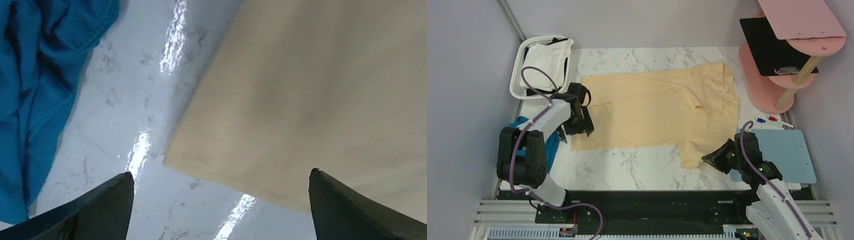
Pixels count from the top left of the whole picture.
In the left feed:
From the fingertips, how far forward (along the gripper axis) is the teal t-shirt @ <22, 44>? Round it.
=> About 4 centimetres.
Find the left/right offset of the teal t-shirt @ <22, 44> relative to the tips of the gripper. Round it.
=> Left: 8 centimetres.
